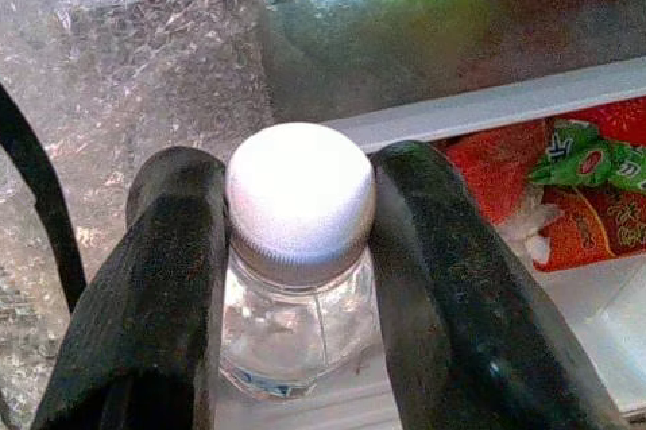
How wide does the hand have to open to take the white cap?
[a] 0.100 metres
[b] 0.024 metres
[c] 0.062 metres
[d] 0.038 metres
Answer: [b]
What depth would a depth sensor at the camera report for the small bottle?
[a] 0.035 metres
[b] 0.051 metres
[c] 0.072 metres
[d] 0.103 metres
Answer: [d]
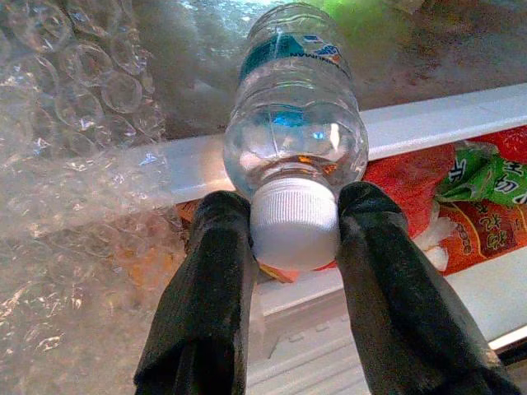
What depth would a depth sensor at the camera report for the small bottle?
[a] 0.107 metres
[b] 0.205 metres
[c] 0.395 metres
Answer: [a]
